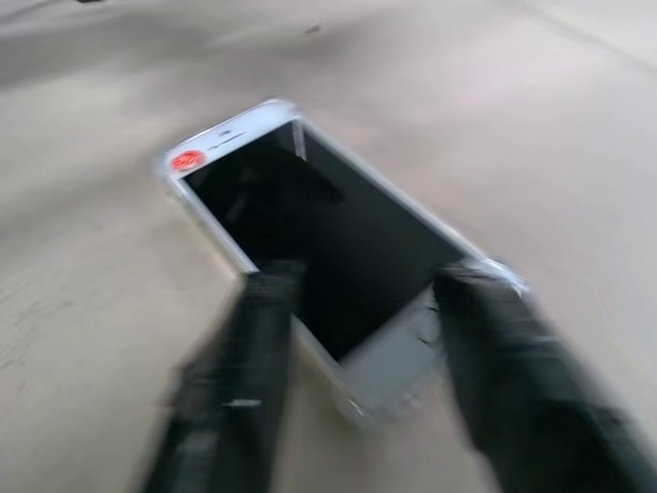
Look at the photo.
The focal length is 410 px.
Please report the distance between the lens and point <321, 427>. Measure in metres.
0.090 m
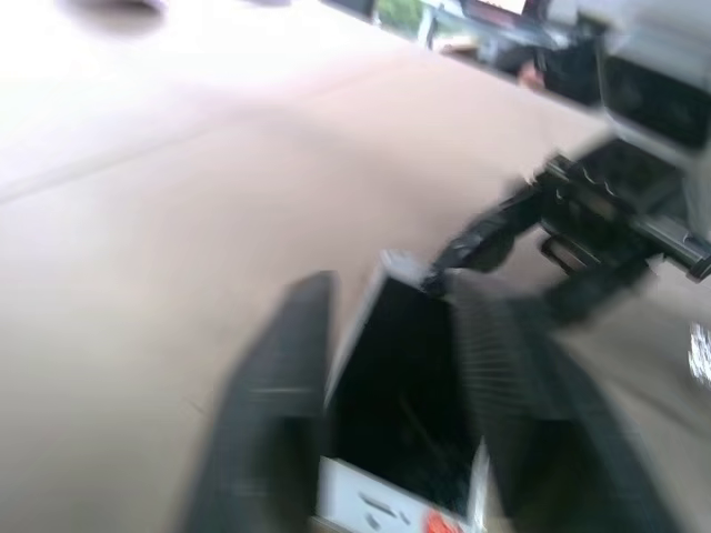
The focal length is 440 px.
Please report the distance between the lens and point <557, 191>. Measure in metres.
0.188 m
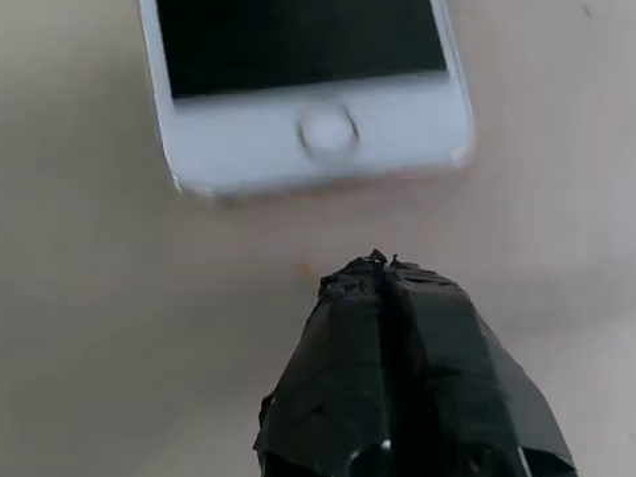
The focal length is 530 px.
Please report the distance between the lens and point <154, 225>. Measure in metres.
0.101 m
